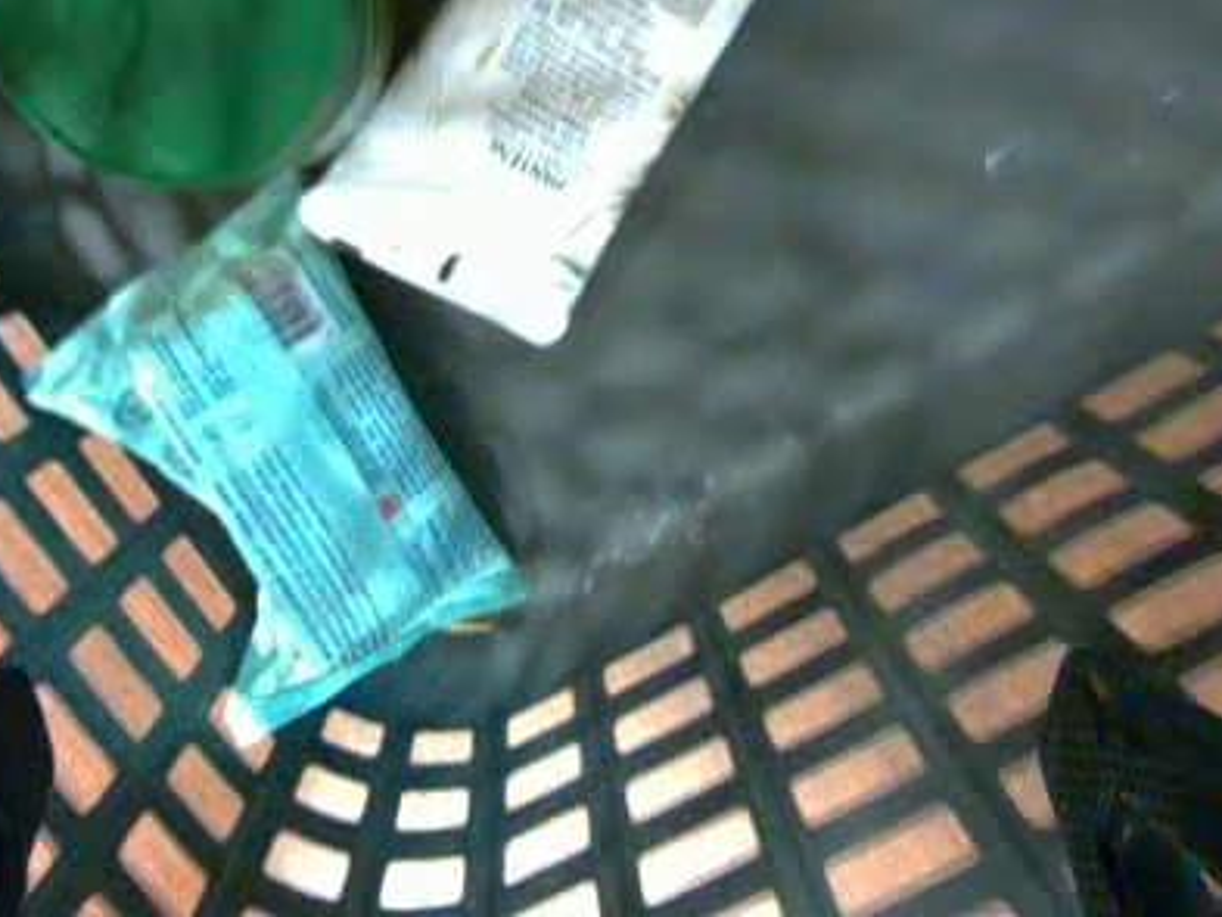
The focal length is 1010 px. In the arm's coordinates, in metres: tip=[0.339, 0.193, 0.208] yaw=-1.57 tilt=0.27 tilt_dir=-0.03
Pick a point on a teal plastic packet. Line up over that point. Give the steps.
Teal plastic packet: pixel (287, 464)
Spot straight below the gripper: (544, 358)
Gap right in the picture ≈ -0.061 m
Gap up in the picture ≈ -0.018 m
Picture right, in the arm's axes = (cos(yaw), sin(yaw)) = (cos(-1.57), sin(-1.57)) = (0.001, -1.000)
Picture up, in the arm's axes = (-sin(yaw), cos(yaw)) = (1.000, 0.001)
Move = gap right · picture right + gap up · picture up = -0.061 · (0.001, -1.000) + (-0.018) · (1.000, 0.001) = (-0.018, 0.061) m
Target = tip + move = (0.339, 0.193) + (-0.018, 0.061) = (0.321, 0.254) m
Length of the move = √((-0.018)² + 0.061²) = 0.064 m
Lined up before the move (within 0.02 m)? 0.064 ≥ 0.02, so no
